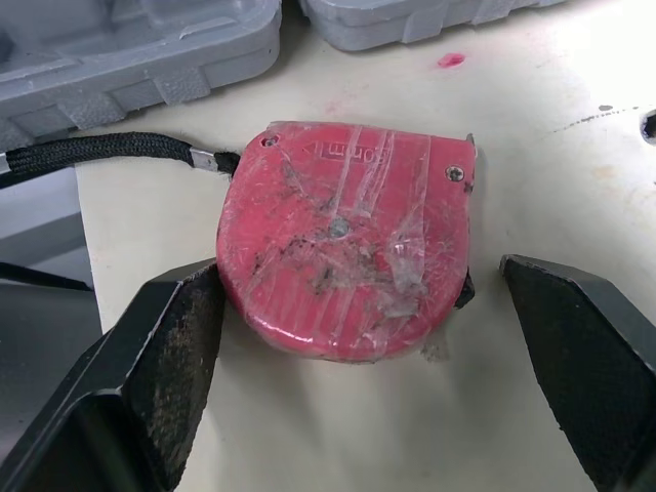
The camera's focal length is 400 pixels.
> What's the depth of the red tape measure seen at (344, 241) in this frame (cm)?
8.5 cm
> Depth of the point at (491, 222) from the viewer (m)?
0.112 m
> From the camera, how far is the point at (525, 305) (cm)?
8.3 cm
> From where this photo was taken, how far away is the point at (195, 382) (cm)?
7.9 cm
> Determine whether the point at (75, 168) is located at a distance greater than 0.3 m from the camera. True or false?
false
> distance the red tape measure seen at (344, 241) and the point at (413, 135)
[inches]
1.4 in
